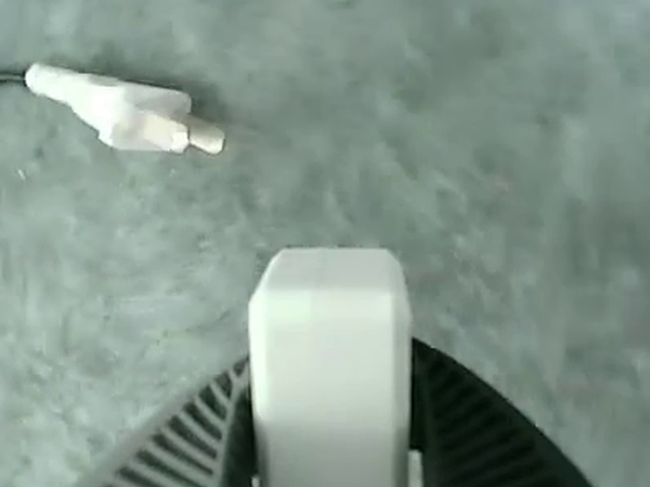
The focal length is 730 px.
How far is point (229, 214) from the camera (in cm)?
17.9
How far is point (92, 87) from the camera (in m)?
0.168
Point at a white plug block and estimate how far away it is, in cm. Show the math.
Position in the image: (330, 317)
Endpoints: (257, 438), (407, 438)
Size in the image = 407 - 257 = 150 px
Physical size ≈ 2.1 cm
Depth = focal length · physical size / size in the image = 730 · 2.1 / 150 = 10.2 cm
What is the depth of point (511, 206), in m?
0.167
